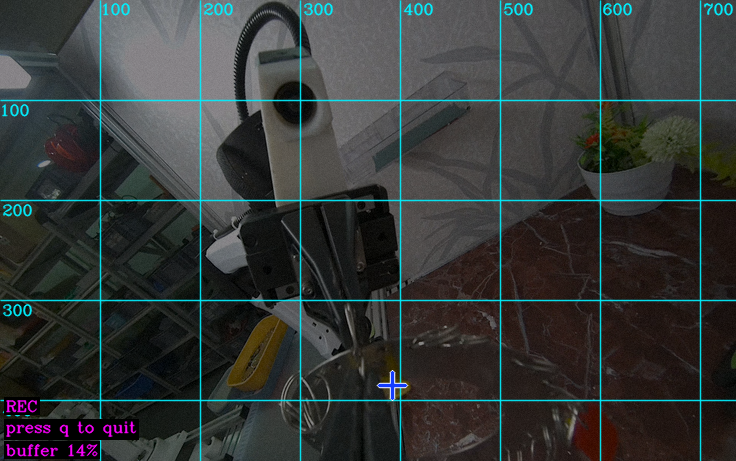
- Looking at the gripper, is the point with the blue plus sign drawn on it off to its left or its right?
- Right
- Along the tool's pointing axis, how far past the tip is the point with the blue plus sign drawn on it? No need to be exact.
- 1 centimeter
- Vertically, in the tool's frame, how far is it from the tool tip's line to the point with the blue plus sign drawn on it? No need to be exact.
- Down 2 centimeters
